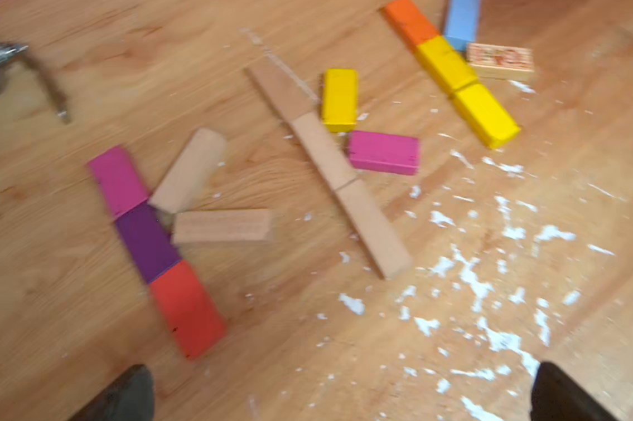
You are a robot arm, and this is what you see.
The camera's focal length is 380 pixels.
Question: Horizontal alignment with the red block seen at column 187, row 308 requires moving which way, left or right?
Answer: left

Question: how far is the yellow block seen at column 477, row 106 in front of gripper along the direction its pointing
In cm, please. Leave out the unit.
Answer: 27.0

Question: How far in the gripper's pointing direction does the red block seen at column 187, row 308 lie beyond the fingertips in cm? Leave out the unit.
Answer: 13.5

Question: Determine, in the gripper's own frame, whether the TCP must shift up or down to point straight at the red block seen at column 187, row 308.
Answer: down

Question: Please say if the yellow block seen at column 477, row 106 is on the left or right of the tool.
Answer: right

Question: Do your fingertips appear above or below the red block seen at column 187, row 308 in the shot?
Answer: below

